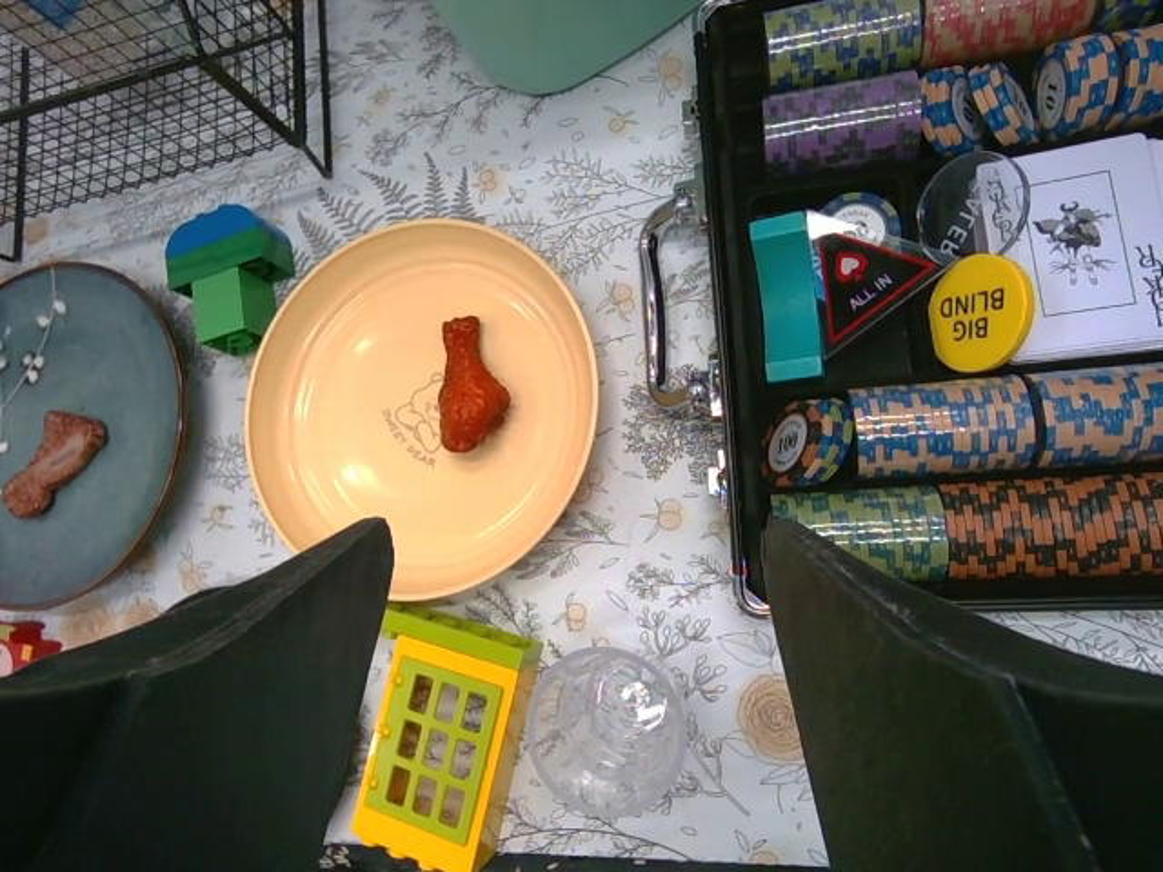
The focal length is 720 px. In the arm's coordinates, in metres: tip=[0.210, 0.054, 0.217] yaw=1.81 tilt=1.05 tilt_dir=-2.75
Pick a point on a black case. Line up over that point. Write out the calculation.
Black case: pixel (894, 353)
Spot straight below the gripper: (689, 551)
Gap right in the picture ≈ 0.097 m
Gap up in the picture ≈ 0.090 m
Picture right, in the arm's axes = (cos(yaw), sin(yaw)) = (cos(1.81), sin(1.81)) = (-0.237, 0.972)
Picture up, in the arm's axes = (-sin(yaw), cos(yaw)) = (-0.972, -0.237)
Move = gap right · picture right + gap up · picture up = 0.097 · (-0.237, 0.972) + 0.090 · (-0.972, -0.237) = (-0.110, 0.073) m
New position = tip + move = (0.210, 0.054) + (-0.110, 0.073) = (0.100, 0.127) m
Length of the move = √((-0.110)² + 0.073²) = 0.132 m
Lined up to begin with (within 0.02 m)? 0.132 ≥ 0.02, so no
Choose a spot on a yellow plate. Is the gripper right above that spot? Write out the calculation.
Yellow plate: pixel (346, 449)
Spot straight below the gripper: (689, 551)
Gap right in the picture ≈ -0.187 m
Gap up in the picture ≈ 0.055 m
Picture right, in the arm's axes = (cos(yaw), sin(yaw)) = (cos(1.81), sin(1.81)) = (-0.237, 0.972)
Picture up, in the arm's axes = (-sin(yaw), cos(yaw)) = (-0.972, -0.237)
Move = gap right · picture right + gap up · picture up = -0.187 · (-0.237, 0.972) + 0.055 · (-0.972, -0.237) = (-0.009, -0.195) m
New position = tip + move = (0.210, 0.054) + (-0.009, -0.195) = (0.201, -0.141) m
Length of the move = √((-0.009)² + (-0.195)²) = 0.195 m
Lined up (within 0.02 m)? 0.195 ≥ 0.02, so no
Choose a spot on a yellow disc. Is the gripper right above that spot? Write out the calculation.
Yellow disc: pixel (984, 300)
Spot straight below the gripper: (689, 551)
Gap right in the picture ≈ 0.129 m
Gap up in the picture ≈ 0.102 m
Picture right, in the arm's axes = (cos(yaw), sin(yaw)) = (cos(1.81), sin(1.81)) = (-0.237, 0.972)
Picture up, in the arm's axes = (-sin(yaw), cos(yaw)) = (-0.972, -0.237)
Move = gap right · picture right + gap up · picture up = 0.129 · (-0.237, 0.972) + 0.102 · (-0.972, -0.237) = (-0.130, 0.101) m
New position = tip + move = (0.210, 0.054) + (-0.130, 0.101) = (0.080, 0.155) m
Length of the move = √((-0.130)² + 0.101²) = 0.165 m
Lined up (within 0.02 m)? 0.165 ≥ 0.02, so no
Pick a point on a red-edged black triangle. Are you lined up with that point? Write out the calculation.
Red-edged black triangle: pixel (865, 277)
Spot straight below the gripper: (689, 551)
Gap right in the picture ≈ 0.086 m
Gap up in the picture ≈ 0.123 m
Picture right, in the arm's axes = (cos(yaw), sin(yaw)) = (cos(1.81), sin(1.81)) = (-0.237, 0.972)
Picture up, in the arm's axes = (-sin(yaw), cos(yaw)) = (-0.972, -0.237)
Move = gap right · picture right + gap up · picture up = 0.086 · (-0.237, 0.972) + 0.123 · (-0.972, -0.237) = (-0.140, 0.054) m
New position = tip + move = (0.210, 0.054) + (-0.140, 0.054) = (0.070, 0.108) m
Length of the move = √((-0.140)² + 0.054²) = 0.150 m
Lined up (within 0.02 m)? 0.150 ≥ 0.02, so no
